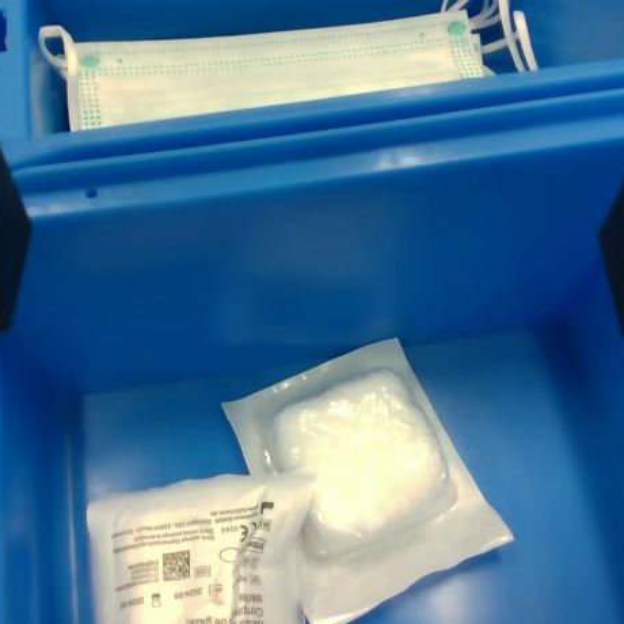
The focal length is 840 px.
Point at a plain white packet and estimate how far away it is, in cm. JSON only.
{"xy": [400, 512], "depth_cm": 27.0}
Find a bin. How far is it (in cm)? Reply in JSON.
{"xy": [196, 274], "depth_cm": 24.7}
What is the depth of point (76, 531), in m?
0.28
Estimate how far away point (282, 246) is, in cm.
24.1
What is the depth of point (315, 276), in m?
0.26
